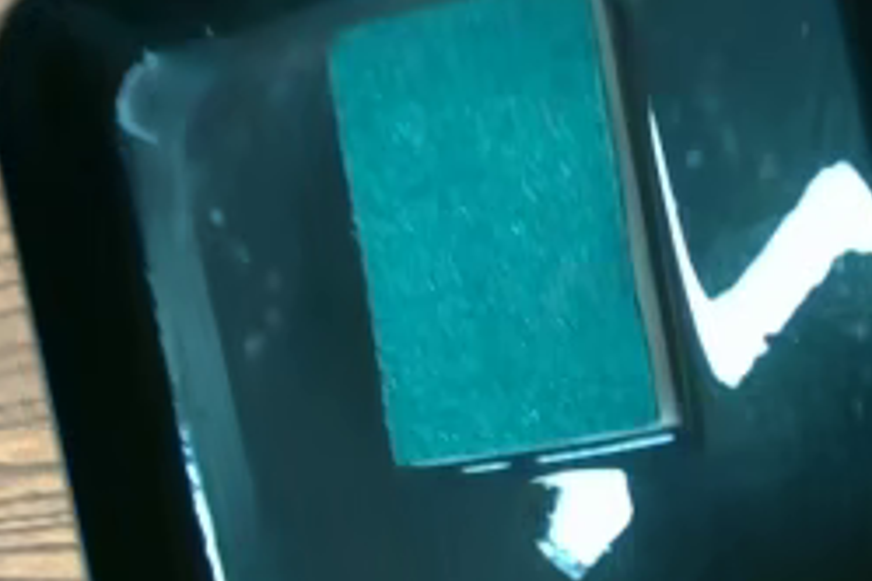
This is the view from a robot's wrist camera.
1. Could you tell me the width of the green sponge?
2.2 inches.
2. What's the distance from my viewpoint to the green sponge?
8.8 inches.
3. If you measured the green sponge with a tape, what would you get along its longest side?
3.6 inches.
